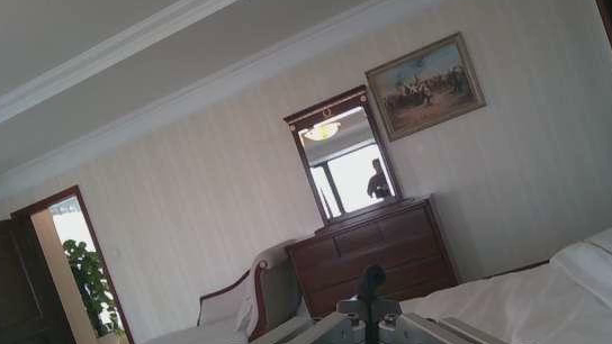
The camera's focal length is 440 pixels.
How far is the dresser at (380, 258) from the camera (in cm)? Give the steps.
Physical size ≈ 112.8 cm
Opposite edges: (300, 285), (441, 238)
Size in the image = sqrt((441 - 300)^2 + (285 - 238)^2) = 149 px
Distance from the camera = focal length * physical size / size in the image = 440 * 112.8 / 149 = 333.1 cm
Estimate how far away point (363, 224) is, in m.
3.245
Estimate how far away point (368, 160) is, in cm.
365.7
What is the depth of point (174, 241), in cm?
418.3
